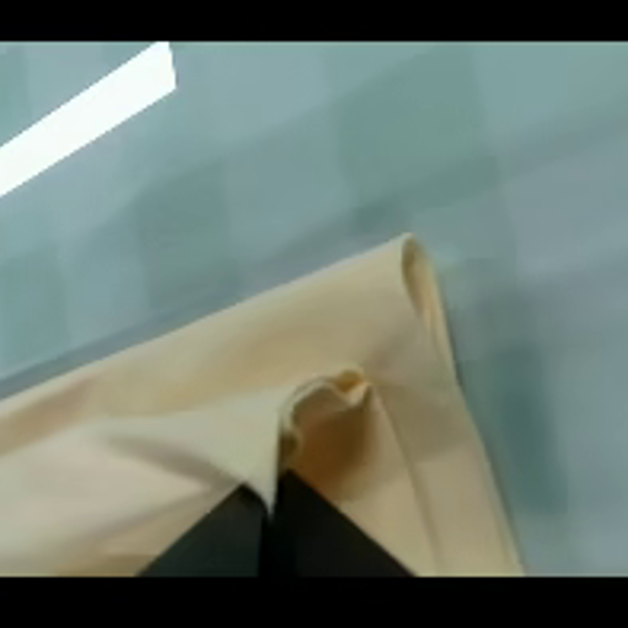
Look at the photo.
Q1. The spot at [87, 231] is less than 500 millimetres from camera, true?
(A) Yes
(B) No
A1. A

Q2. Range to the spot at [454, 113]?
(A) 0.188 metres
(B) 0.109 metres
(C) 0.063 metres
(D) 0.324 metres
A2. A

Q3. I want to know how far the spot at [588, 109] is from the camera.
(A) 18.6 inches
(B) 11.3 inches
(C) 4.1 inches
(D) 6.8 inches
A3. D

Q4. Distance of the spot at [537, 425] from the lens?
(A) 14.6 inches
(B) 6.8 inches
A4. B

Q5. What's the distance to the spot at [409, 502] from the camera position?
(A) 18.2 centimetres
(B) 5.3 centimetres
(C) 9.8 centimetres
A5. A

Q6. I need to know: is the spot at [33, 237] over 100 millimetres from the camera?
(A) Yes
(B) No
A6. A

